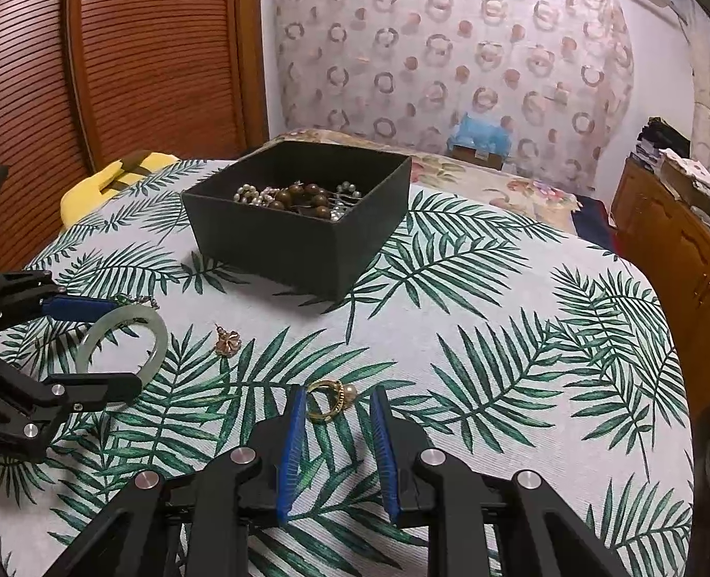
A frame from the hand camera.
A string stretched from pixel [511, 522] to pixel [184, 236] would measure 0.303m.
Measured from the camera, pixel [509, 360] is 0.165m away.
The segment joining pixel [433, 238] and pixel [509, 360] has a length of 0.123m.
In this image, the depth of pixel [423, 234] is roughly 0.256m.
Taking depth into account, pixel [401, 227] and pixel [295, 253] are 0.114m apart.
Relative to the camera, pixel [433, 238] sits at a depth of 0.253m.
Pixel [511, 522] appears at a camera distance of 0.055m.
